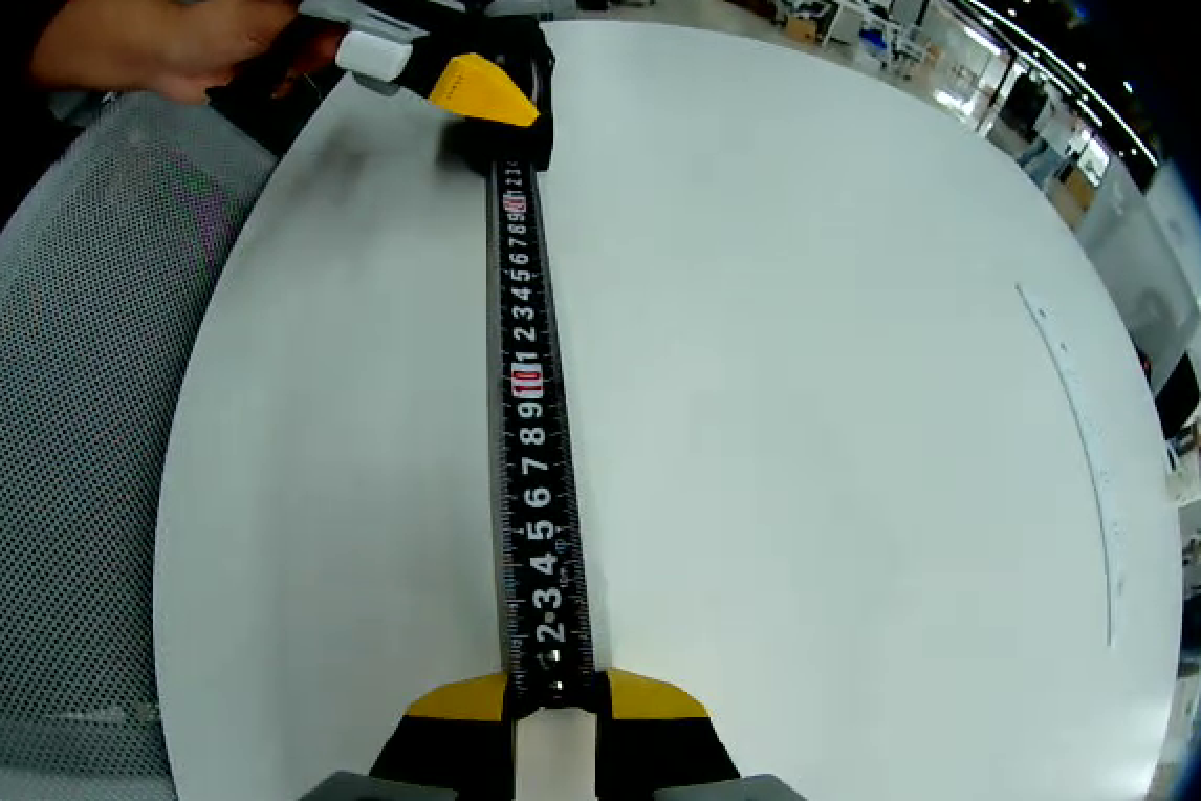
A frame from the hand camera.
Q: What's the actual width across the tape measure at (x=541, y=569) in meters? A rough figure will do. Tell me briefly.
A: Just about 0.02 metres.
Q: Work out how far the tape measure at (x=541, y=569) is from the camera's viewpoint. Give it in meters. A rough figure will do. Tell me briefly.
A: Maybe 0.12 metres.
